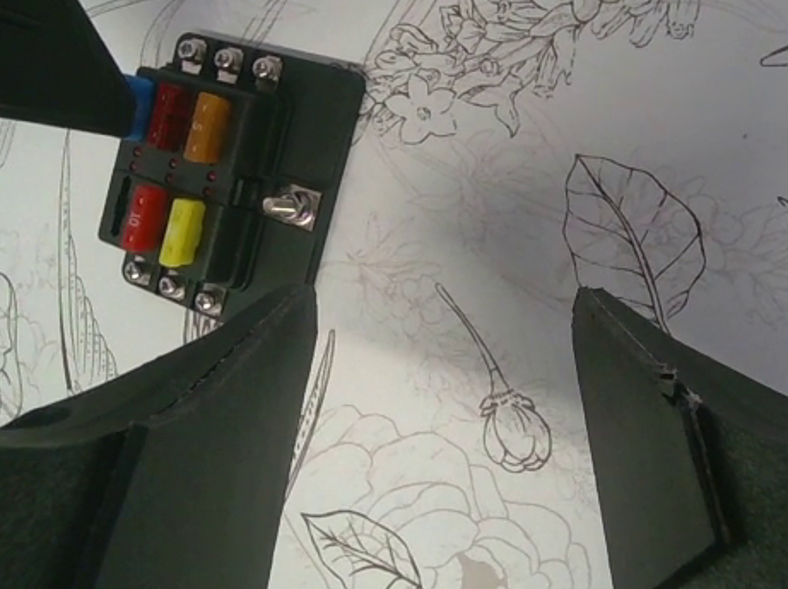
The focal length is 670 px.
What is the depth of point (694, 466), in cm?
7.7
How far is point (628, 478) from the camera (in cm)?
10.4
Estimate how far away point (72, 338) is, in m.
0.239
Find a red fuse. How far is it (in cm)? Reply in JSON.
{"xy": [146, 221], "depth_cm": 19.3}
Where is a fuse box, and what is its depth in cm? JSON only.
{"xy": [229, 166], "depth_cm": 19.0}
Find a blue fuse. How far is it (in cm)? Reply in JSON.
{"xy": [142, 87], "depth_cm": 19.3}
